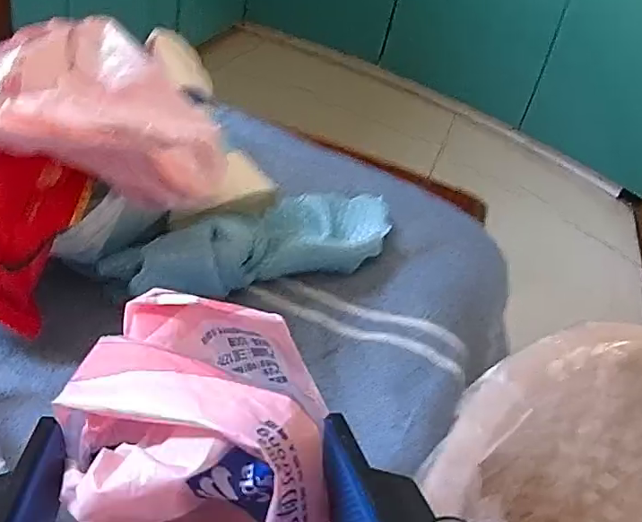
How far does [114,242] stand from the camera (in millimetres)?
223

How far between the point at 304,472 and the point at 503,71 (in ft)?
4.809

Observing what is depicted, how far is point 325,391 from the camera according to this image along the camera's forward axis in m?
0.219

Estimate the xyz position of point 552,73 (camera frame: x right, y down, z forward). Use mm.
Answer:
(631, -486, 1309)

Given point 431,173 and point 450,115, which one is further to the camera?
point 450,115

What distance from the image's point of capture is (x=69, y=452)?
10.0cm

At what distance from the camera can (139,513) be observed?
8.7cm

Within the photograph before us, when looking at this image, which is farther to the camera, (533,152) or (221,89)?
(533,152)

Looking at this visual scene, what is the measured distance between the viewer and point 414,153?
1275mm

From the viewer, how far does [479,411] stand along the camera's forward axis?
0.175m

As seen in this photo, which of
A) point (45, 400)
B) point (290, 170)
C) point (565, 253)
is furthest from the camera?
point (565, 253)

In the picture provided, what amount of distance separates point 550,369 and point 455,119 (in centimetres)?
136.8

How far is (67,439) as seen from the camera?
0.101 m

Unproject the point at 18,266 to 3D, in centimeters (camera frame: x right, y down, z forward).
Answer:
(-10.9, 0.1, 17.8)

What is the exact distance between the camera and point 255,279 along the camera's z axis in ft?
0.831

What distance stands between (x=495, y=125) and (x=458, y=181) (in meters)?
0.342

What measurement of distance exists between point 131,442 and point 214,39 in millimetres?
1510

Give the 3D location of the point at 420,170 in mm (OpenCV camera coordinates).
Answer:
(231, -202, 1230)

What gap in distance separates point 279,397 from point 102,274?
0.493ft

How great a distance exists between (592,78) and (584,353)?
1332mm

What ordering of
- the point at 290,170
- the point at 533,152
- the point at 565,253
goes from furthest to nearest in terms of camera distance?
the point at 533,152
the point at 565,253
the point at 290,170

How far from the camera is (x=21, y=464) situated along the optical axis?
82 mm
